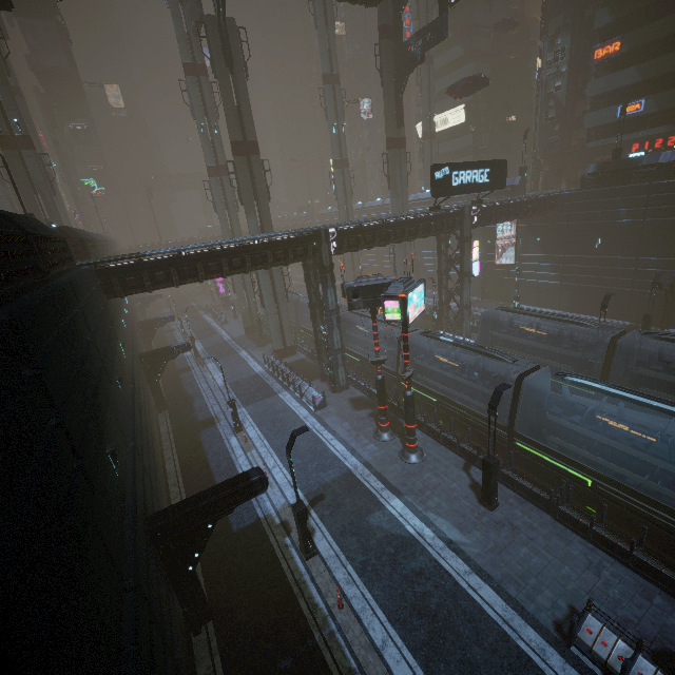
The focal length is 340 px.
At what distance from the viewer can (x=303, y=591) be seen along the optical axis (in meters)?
12.4

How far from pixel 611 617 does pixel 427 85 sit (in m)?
56.6

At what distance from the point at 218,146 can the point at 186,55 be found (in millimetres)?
7849

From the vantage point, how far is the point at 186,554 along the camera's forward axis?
10.5m

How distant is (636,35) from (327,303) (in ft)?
134

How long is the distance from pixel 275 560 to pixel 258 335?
30.3 meters

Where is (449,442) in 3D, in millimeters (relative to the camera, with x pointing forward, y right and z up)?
(18250, 6074, -5675)

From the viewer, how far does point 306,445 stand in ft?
66.7

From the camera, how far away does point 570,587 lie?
1139 cm

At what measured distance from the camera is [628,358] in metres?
18.6

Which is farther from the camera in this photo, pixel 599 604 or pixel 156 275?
pixel 156 275

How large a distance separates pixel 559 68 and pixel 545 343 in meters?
39.2

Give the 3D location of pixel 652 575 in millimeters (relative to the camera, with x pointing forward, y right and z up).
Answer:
(11141, 10392, -7851)

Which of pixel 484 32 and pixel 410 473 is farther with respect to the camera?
pixel 484 32

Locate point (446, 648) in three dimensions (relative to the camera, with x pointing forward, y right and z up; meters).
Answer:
(10.29, 3.33, -9.47)

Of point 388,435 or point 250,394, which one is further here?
point 250,394

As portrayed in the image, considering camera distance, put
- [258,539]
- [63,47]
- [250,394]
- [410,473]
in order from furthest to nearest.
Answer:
[63,47]
[250,394]
[410,473]
[258,539]

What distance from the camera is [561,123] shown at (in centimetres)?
4091

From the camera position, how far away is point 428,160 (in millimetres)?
49625

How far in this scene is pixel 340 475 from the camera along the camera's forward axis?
17.7 meters

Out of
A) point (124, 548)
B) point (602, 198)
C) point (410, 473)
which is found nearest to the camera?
point (124, 548)

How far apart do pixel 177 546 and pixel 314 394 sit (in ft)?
49.0

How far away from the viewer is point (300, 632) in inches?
440
